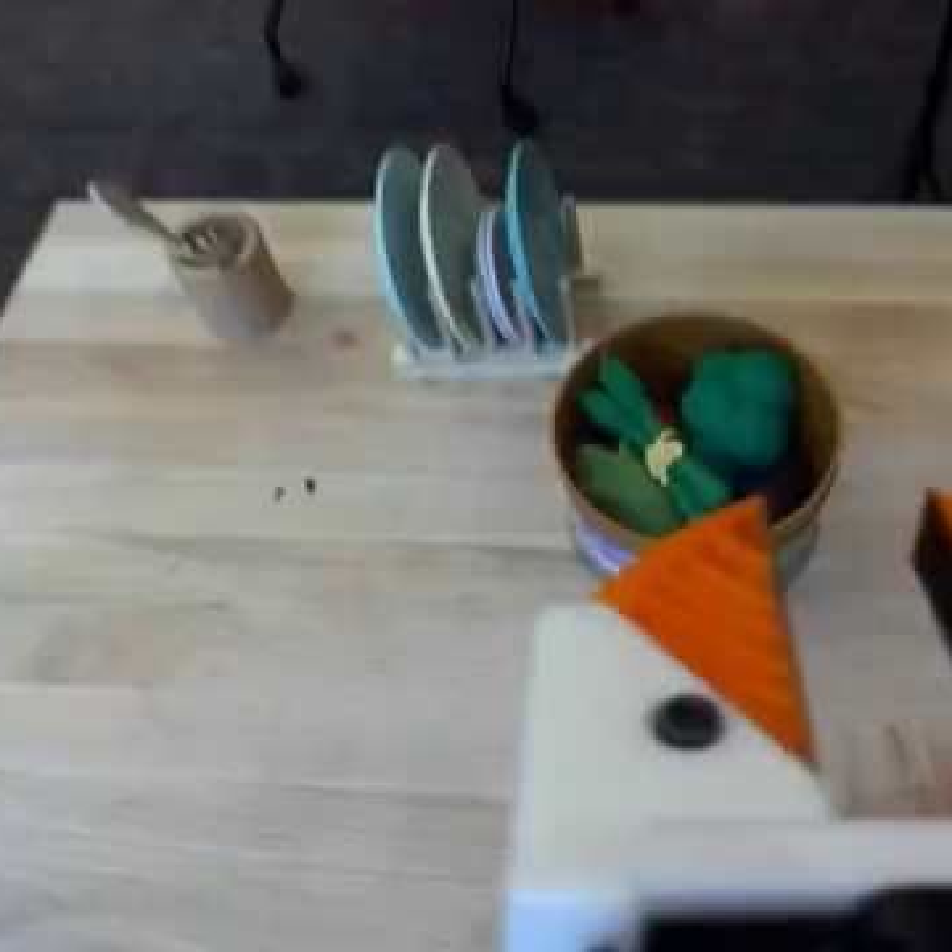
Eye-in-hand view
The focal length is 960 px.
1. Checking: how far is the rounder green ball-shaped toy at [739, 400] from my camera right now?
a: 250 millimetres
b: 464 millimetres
b: 464 millimetres
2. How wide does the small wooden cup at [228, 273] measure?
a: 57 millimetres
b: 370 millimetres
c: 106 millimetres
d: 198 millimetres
a: 57 millimetres
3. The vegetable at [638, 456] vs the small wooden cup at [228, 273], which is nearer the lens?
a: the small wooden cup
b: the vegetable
b: the vegetable
